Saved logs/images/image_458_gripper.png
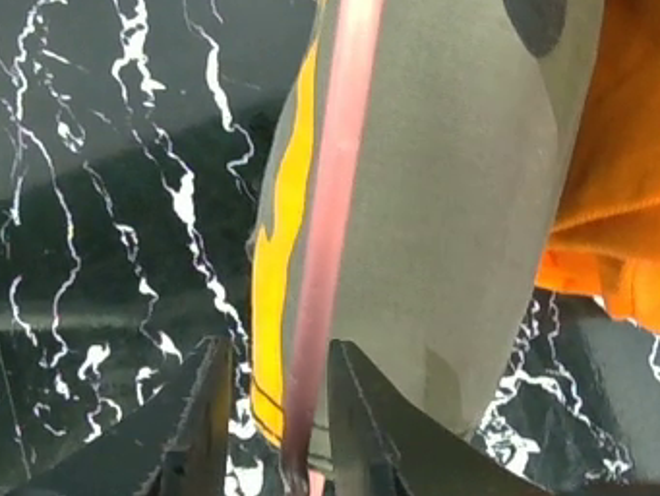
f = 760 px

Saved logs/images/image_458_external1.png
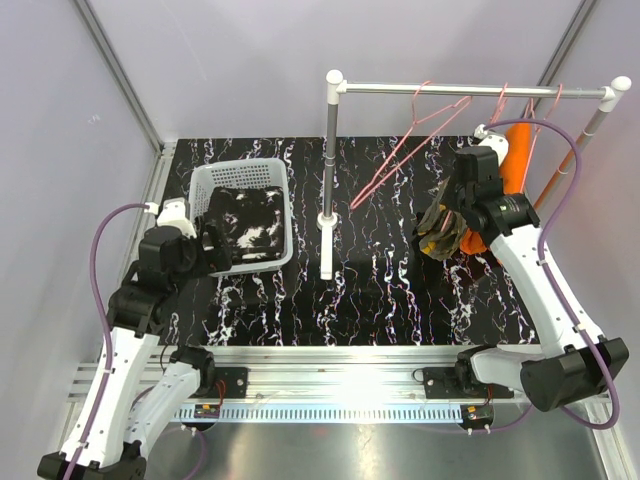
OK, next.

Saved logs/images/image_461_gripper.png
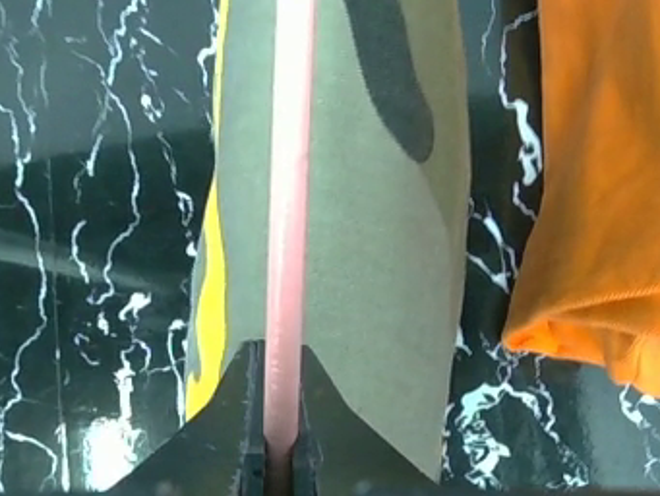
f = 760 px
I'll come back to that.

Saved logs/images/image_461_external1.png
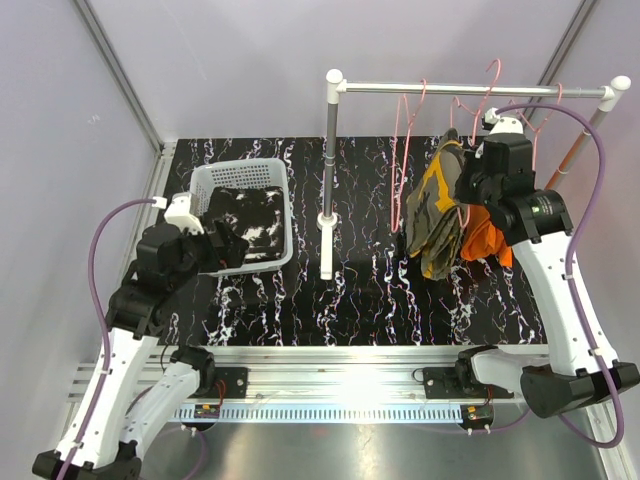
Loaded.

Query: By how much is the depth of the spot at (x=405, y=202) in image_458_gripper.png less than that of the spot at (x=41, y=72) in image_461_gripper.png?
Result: 33.4 centimetres.
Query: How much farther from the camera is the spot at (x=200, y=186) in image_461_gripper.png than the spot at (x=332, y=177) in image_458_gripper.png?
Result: 32.0 centimetres.
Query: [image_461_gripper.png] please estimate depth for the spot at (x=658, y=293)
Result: 26.0 centimetres.
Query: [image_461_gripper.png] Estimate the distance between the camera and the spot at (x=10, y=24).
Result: 50.5 centimetres.
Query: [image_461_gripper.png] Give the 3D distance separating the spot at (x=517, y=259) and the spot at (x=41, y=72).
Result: 33.1 centimetres.
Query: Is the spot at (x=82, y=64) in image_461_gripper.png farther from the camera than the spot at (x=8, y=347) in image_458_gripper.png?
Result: Yes.
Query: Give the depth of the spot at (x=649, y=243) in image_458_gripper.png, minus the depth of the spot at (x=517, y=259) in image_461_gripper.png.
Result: -23.9 centimetres.
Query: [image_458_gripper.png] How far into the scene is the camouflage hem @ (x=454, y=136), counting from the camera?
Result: 16.7 centimetres.
